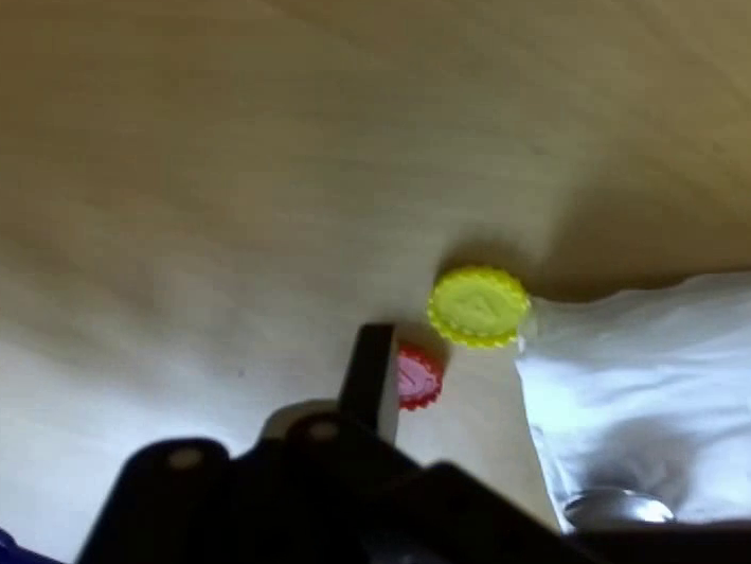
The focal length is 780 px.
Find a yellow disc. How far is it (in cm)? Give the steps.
Location: (479, 306)
Endpoints: (429, 294), (526, 318)
Size in pixels = sqrt((526 - 429)^2 + (318 - 294)^2) = 100 px
Physical size ≈ 3.2 cm
Depth = focal length * physical size / size in pixels = 780 * 3.2 / 100 = 25.0 cm
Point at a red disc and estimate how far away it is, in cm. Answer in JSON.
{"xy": [418, 379], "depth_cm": 27.6}
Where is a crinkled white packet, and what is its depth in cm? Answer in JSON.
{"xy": [692, 345], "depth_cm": 24.4}
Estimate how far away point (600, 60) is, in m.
0.191
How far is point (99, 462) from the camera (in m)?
0.349
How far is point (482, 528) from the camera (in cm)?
8.7
